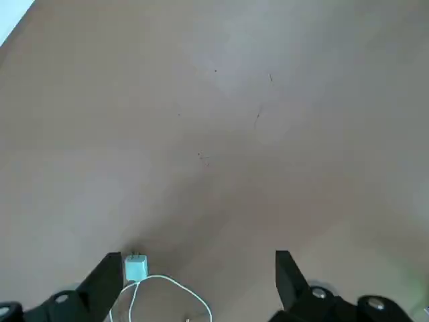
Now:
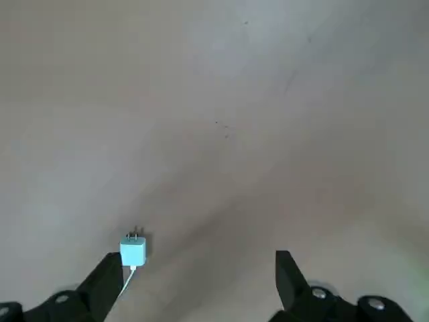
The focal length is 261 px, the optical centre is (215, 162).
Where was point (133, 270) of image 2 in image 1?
[137, 284]
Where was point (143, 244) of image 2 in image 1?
[144, 260]
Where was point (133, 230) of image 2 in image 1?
[135, 249]
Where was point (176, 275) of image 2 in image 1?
[175, 287]
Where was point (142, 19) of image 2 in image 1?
[130, 76]
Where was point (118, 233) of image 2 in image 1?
[123, 252]
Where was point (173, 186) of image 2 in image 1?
[166, 210]
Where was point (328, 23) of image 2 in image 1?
[286, 66]
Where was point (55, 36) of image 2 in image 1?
[63, 95]
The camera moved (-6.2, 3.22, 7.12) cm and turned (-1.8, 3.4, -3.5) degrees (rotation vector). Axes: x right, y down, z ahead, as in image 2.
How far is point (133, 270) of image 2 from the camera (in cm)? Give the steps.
Match in image 1: (137, 284)
Lens distortion: small
With the camera's turn undone = (137, 284) rotated by (1.8, -3.4, 3.5) degrees = (114, 271)
Parallax in x = 114 - 133 = -19 px
Pixels from centre = 114 - 215 = -101 px
Depth = (focal length · move right - pixels from centre · move ahead) / parallax = (261 · (-6.2) - (-101) · 7.12) / (-19) = (-1618.2 - (-719.12)) / (-19) = -899.08 / (-19) = 47.3 cm
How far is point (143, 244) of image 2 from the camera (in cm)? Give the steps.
Match in image 1: (144, 260)
Lens distortion: small
With the camera's turn undone = (144, 260) rotated by (1.8, -3.4, 3.5) degrees = (122, 247)
Parallax in x = 122 - 143 = -21 px
Pixels from centre = 122 - 215 = -93 px
Depth = (focal length · move right - pixels from centre · move ahead) / parallax = (261 · (-6.2) - (-93) · 7.12) / (-21) = (-1618.2 - (-662.16)) / (-21) = -956.04 / (-21) = 45.5 cm
